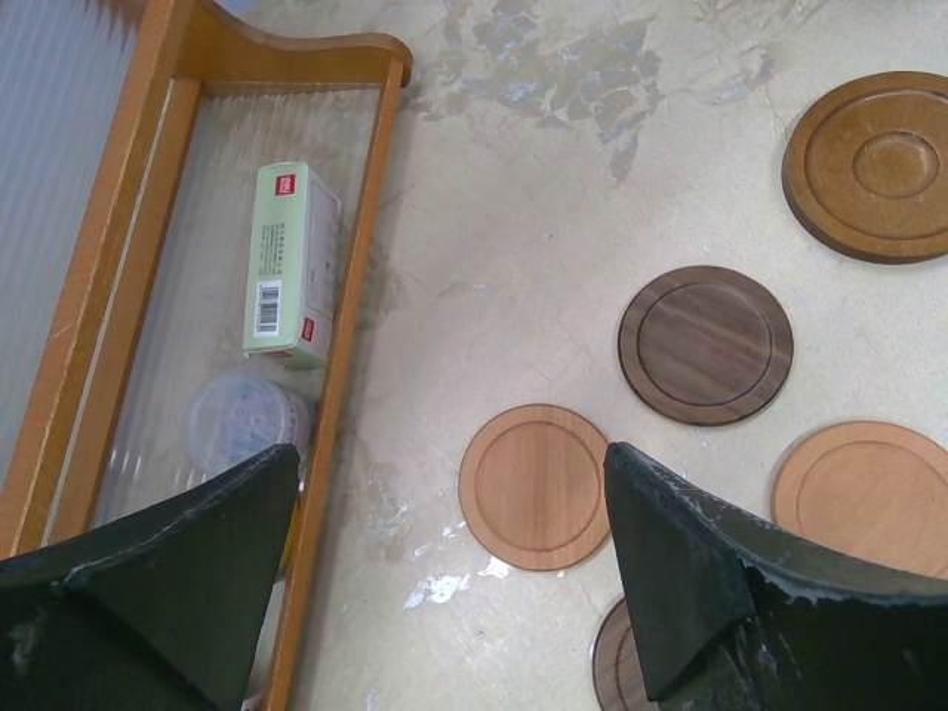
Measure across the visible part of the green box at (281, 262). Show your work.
True span ≈ 5.2 cm
Opposite edges: (249, 260), (336, 267)
Apparent span = √((336 − 249)² + (267 − 260)²) = 87 px
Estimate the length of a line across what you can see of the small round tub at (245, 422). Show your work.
True span ≈ 6.8 cm
Opposite edges: (186, 430), (308, 405)
Apparent span = √((308 − 186)² + (430 − 405)²) = 125 px
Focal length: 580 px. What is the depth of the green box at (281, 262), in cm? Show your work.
Depth = focal length × true span / apparent span = 580 × 5.2 / 87 = 34.7 cm
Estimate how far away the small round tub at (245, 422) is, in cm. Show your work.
Depth = focal length × true span / apparent span = 580 × 6.8 / 125 = 31.6 cm
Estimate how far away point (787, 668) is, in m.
0.063
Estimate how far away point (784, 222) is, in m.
0.322
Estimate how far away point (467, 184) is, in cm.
37.7
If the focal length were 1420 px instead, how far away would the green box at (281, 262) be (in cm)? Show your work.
Depth = focal length × true span / apparent span = 1420 × 5.2 / 87 = 84.9 cm
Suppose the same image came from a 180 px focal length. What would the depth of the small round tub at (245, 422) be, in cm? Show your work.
Depth = focal length × true span / apparent span = 180 × 6.8 / 125 = 9.8 cm
